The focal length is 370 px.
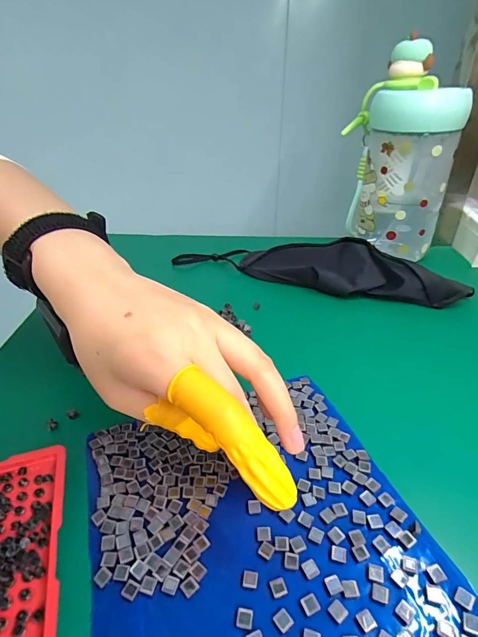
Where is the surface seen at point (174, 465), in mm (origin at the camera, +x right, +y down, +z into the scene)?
(-35, 81, 199)

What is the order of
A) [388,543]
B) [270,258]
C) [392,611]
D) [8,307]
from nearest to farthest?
[392,611]
[388,543]
[270,258]
[8,307]

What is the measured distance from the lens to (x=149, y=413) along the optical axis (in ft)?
0.589

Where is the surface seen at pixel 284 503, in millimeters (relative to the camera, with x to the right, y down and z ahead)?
(18, 72, 142)

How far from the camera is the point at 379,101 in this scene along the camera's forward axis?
0.359 metres

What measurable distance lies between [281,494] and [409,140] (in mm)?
333

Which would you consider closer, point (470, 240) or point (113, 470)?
point (113, 470)

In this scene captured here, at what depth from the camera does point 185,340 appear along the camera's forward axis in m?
0.166

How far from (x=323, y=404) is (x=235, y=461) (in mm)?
105

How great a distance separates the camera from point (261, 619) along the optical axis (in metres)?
0.142

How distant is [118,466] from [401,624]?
0.478 ft

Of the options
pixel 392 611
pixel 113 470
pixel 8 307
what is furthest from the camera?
pixel 8 307

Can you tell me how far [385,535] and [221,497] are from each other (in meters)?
0.079

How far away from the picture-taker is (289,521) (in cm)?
17.4

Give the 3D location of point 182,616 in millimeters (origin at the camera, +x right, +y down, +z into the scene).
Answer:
(-23, 119, 144)

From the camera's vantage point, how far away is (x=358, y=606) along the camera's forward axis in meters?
0.145

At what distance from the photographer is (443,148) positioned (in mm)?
341

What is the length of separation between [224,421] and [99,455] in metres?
0.101

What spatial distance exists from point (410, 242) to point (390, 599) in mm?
390

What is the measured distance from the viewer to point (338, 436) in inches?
8.39

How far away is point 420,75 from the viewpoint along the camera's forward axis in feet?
1.099

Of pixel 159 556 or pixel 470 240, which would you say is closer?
pixel 159 556

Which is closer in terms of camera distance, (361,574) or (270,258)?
(361,574)
